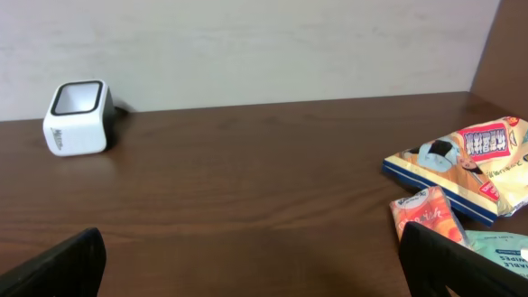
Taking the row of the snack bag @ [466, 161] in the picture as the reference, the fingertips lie below it.
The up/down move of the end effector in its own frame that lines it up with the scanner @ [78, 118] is 7.2 cm down.
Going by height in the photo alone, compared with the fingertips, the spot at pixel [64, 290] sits lower.
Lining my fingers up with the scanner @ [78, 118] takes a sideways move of 25.2 cm to the left.
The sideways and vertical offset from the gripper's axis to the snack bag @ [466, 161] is 24.1 cm to the right and 7.7 cm down.
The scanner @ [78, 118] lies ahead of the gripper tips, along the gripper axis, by 33.8 cm.
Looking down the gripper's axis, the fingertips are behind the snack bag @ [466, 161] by 21.5 cm.
